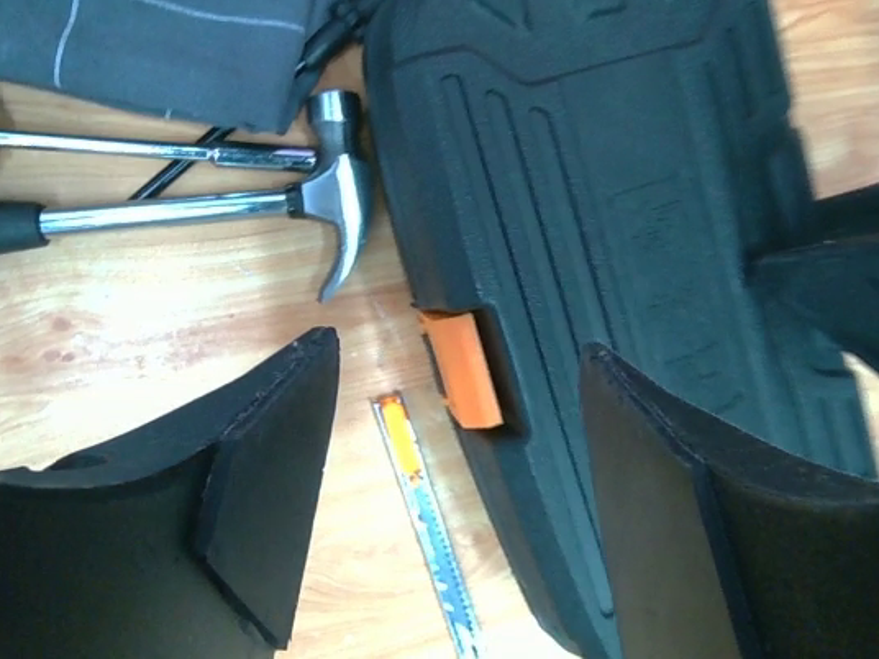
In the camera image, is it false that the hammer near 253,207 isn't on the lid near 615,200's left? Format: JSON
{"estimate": "yes"}
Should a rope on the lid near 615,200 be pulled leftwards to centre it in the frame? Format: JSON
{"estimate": "yes"}
